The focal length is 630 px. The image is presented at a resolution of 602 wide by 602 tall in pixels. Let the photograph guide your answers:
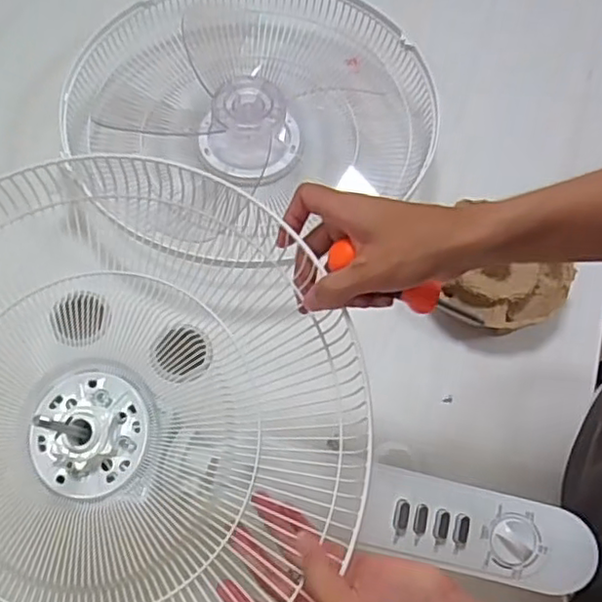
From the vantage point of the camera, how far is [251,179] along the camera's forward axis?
0.796 m

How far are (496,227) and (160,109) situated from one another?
50.2 cm

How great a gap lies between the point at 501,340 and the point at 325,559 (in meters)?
0.397

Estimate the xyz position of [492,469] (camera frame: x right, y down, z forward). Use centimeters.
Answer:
(19.5, 17.5, 66.4)

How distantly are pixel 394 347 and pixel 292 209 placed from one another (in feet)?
0.877

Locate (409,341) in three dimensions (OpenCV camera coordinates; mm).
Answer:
(115, 44, 698)

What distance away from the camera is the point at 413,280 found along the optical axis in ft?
1.429

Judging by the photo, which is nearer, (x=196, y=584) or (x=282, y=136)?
(x=196, y=584)

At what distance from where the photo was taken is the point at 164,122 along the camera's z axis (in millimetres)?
774

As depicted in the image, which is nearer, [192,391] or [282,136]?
[192,391]

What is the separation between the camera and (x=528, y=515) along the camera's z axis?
1.828 ft

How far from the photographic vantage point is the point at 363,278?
432 millimetres

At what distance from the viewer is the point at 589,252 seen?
456mm

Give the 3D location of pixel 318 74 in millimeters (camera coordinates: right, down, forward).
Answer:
(21, -304, 876)

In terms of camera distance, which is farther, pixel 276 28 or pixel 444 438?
pixel 276 28

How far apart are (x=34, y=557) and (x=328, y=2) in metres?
0.775

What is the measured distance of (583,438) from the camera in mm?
640

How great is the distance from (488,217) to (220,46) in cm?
58.1

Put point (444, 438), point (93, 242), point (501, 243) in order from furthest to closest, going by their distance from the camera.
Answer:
point (93, 242), point (444, 438), point (501, 243)

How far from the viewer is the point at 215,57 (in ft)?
2.874

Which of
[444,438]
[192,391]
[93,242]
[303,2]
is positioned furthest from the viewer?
[303,2]

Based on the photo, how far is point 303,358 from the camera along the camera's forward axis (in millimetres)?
594

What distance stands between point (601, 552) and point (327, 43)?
70.0 cm
